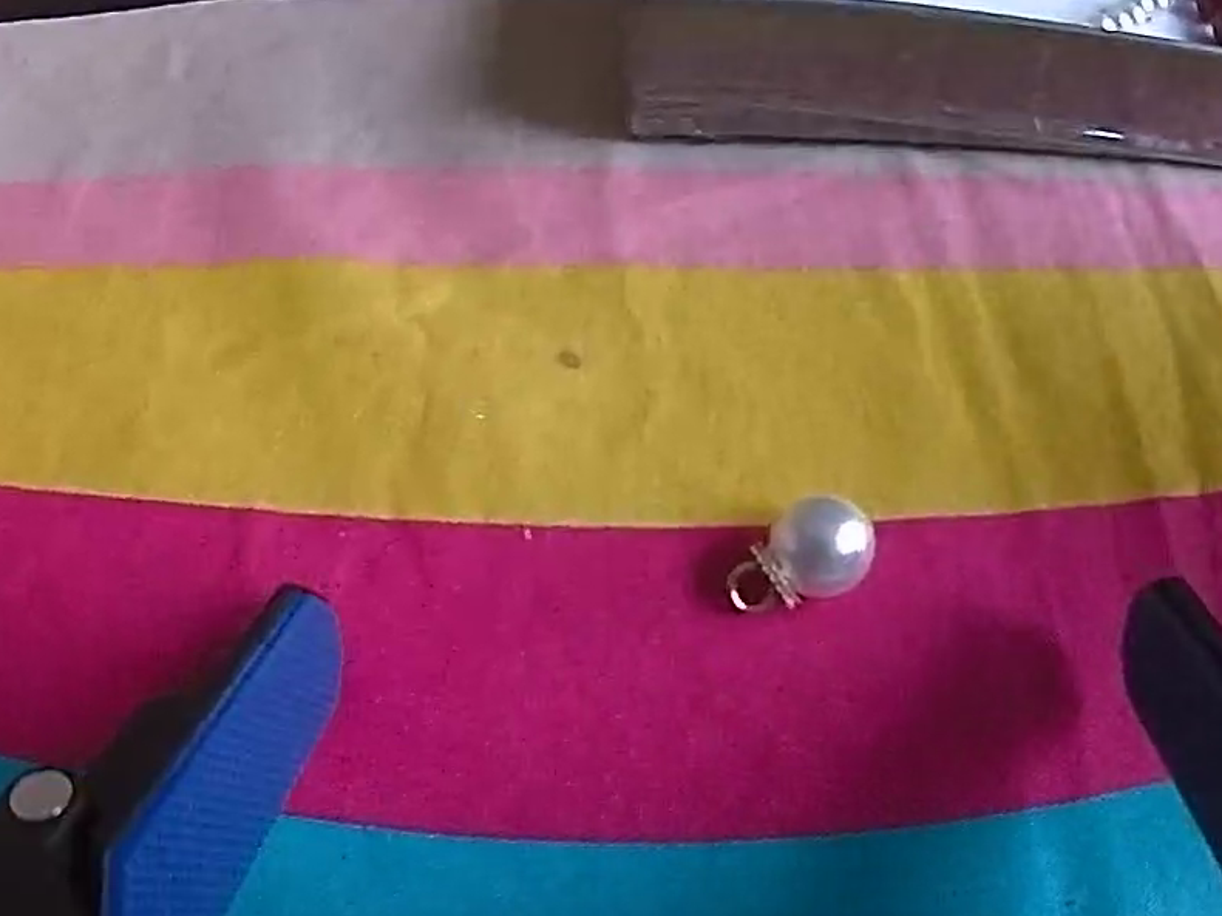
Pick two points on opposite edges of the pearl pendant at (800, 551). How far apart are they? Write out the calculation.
True size ≈ 1.9 cm
Edge pixels: (733, 570), (875, 532)
Apparent size = √((875 − 733)² + (570 − 532)²) = 147 px
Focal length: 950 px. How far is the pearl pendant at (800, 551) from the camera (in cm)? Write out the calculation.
Distance from the camera = focal length × true size ÷ apparent size = 950 × 1.9 ÷ 147 = 12.3 cm
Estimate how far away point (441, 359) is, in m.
0.142
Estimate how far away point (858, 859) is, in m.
0.103
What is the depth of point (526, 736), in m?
0.110
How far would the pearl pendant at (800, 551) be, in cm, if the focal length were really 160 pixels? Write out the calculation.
Distance from the camera = focal length × true size ÷ apparent size = 160 × 1.9 ÷ 147 = 2.1 cm
